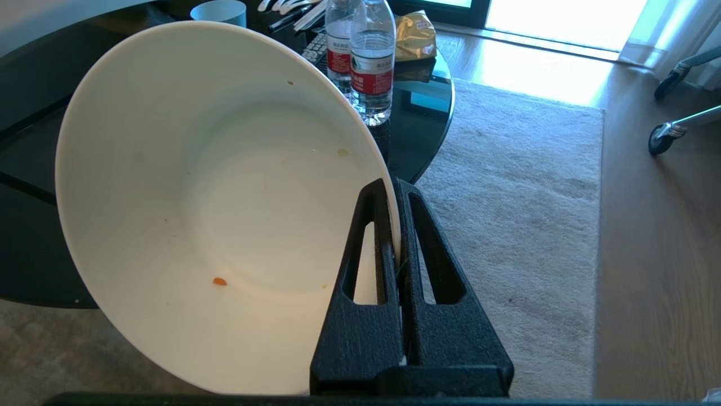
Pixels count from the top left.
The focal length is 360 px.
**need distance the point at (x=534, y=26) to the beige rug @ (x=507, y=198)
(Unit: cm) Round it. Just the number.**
116

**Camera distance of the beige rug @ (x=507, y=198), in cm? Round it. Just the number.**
106

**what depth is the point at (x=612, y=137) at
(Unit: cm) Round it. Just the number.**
124

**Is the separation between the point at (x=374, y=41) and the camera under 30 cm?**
no

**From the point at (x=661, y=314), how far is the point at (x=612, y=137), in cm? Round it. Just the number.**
65

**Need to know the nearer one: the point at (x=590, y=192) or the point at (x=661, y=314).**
point at (x=661, y=314)

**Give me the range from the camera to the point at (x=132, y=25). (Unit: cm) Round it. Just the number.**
85

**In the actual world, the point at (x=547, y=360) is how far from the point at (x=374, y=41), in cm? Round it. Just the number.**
72

